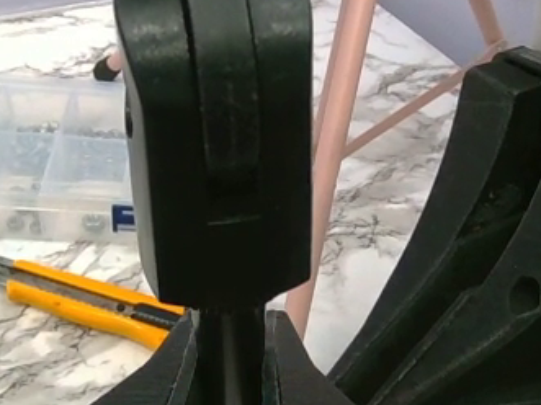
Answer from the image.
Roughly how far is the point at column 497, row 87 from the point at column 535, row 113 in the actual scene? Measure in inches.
0.4 in
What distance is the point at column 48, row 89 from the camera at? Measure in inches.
19.6 in
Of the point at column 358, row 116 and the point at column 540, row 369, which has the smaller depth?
the point at column 540, row 369
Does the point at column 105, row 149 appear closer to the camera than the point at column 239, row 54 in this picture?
no
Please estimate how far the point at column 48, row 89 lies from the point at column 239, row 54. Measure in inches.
18.1 in
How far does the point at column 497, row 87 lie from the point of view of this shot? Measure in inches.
6.2 in
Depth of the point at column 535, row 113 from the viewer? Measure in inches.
6.3 in
